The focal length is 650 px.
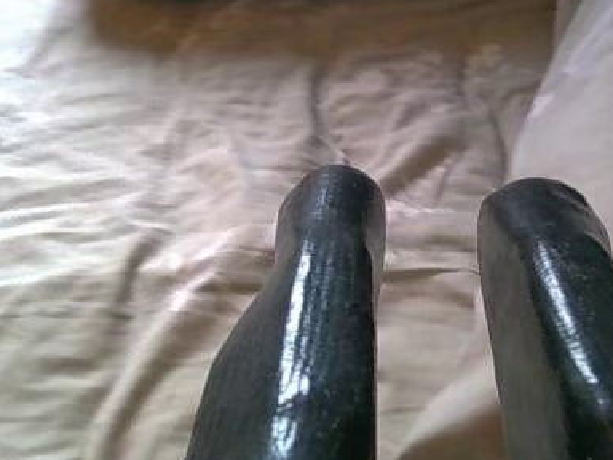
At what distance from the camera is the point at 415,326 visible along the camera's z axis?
0.397 metres

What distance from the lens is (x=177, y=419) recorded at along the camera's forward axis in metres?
0.382

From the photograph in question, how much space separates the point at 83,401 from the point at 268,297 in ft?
1.183

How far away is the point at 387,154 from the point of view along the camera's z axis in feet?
1.700

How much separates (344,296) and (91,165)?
0.527 m

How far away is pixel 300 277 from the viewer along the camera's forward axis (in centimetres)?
7.1

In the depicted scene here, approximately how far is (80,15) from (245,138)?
0.342m

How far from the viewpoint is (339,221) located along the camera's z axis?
0.083 metres

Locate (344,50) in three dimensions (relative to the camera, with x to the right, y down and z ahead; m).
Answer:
(0.038, -0.181, 0.640)

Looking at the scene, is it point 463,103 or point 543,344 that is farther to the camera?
point 463,103

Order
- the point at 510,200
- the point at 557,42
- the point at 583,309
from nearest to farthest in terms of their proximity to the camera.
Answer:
the point at 583,309, the point at 510,200, the point at 557,42

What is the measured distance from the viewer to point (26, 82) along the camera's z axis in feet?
2.208

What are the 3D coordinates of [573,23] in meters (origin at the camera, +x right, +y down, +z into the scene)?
(0.227, -0.175, 0.514)

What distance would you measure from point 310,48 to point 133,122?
18.8cm

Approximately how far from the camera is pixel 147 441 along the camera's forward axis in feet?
1.231

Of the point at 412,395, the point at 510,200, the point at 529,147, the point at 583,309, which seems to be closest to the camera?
the point at 583,309

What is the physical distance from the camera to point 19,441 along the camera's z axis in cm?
38.8

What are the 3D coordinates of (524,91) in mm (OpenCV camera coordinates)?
(195, -123, 555)

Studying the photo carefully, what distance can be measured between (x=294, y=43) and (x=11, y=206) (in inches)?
11.97

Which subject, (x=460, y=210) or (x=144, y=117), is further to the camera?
(x=144, y=117)

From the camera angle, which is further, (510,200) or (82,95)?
(82,95)

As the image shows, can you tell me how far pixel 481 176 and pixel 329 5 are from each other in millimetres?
319

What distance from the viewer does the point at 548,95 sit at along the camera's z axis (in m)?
0.473
